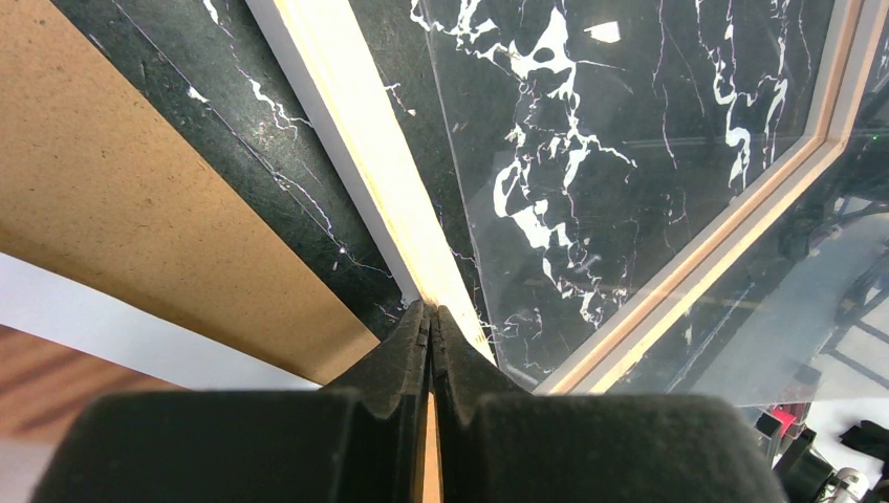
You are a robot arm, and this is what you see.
left or right for the pane at (628, 104)
Answer:
Going by the photo, right.
fingertips to the pane at (628, 104), forward component along the tool axis only?
Answer:
Around 9.4 centimeters forward.
